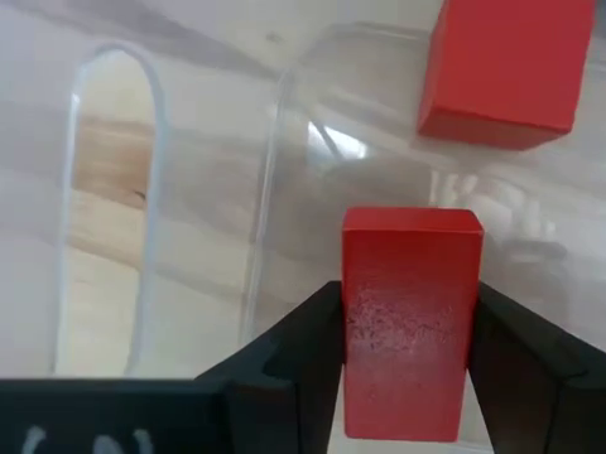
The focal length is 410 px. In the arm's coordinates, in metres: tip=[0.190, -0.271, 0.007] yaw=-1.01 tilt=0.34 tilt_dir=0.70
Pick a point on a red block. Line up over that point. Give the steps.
Red block: at (410, 317)
Where the gripper would land: (402, 299)
Error right in the image ≈ 0.002 m
Error up in the image ≈ -0.001 m
Image right, in the arm's axes = (cos(yaw), sin(yaw)) = (cos(-1.01), sin(-1.01)) = (0.532, -0.847)
Image up, in the arm's axes = (-sin(yaw), cos(yaw)) = (0.847, 0.532)
Move = error right × image right + error up × image up = 0.002 × (0.532, -0.847) + (-0.001) × (0.847, 0.532) = (0.000, -0.002) m
Target = tip + move = (0.190, -0.271) + (0.000, -0.002) = (0.190, -0.273) m
Distance to move = √(0.000² + (-0.002)²) = 0.002 m
Already lined up (within 0.02 m)? 0.002 < 0.02, so yes
